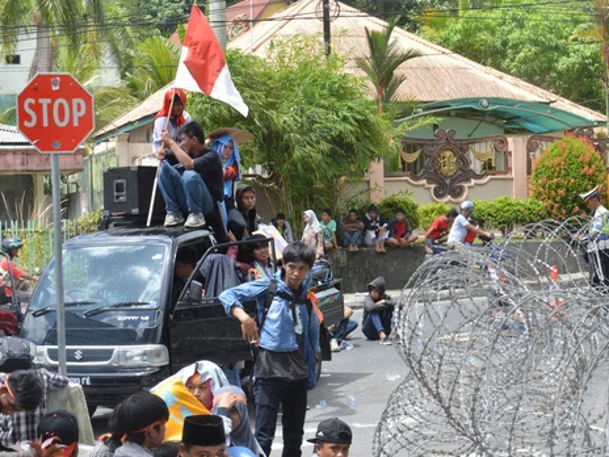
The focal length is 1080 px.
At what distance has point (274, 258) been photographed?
1133cm

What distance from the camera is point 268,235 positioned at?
1254cm

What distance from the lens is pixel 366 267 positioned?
72.9 feet

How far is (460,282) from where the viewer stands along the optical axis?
29.8 ft

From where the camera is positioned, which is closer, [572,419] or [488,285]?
[572,419]

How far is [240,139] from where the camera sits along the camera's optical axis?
15.0 m

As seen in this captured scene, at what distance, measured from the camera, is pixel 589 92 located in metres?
46.8

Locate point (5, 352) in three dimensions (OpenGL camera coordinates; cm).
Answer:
(-216, -90, -781)

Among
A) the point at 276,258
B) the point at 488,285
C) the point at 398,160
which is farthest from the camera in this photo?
the point at 398,160

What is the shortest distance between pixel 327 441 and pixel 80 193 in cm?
2742

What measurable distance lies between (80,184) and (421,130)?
10.5m

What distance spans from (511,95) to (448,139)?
8337 mm

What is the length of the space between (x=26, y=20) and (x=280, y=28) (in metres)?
13.6

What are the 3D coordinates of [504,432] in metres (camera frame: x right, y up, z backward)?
(1.34, -1.36, -7.18)

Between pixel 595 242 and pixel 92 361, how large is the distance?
6444mm

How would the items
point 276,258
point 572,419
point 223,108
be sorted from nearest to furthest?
1. point 572,419
2. point 276,258
3. point 223,108

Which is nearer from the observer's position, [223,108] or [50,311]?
[50,311]

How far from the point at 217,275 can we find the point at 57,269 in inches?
98.2

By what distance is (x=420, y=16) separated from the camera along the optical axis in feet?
151

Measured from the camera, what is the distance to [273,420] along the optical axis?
24.3 ft

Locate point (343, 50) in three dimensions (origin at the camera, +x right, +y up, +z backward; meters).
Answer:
(1.16, 5.31, -32.08)

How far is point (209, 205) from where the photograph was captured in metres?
11.5

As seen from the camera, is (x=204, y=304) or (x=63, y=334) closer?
(x=63, y=334)
